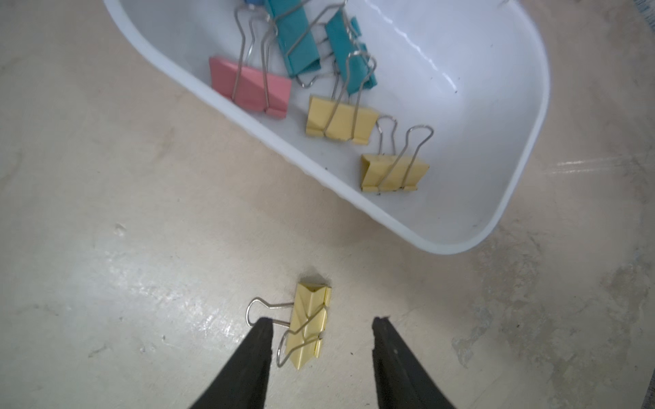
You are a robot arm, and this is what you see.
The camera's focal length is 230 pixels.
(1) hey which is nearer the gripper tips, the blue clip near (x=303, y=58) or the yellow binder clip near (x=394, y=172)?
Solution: The yellow binder clip
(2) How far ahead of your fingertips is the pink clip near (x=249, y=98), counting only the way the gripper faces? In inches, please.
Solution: 4.4 inches
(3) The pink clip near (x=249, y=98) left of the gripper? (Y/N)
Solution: Y
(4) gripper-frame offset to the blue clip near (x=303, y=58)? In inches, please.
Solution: 0.7 inches to the left, 4.0 inches up and 5.3 inches forward
